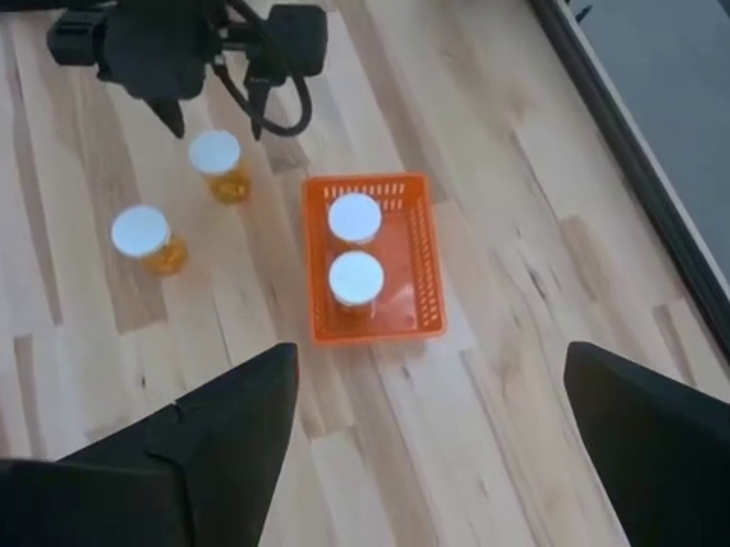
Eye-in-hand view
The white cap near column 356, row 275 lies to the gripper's left.
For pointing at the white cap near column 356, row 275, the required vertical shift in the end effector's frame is down.
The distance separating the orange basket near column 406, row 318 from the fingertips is 35.7 centimetres.
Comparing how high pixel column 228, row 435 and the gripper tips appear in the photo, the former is lower.
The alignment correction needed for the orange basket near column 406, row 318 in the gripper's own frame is 0.8 centimetres to the right and 14.5 centimetres down.
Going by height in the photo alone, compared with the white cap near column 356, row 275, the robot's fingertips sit lower.
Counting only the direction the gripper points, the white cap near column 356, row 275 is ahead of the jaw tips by 28.4 centimetres.
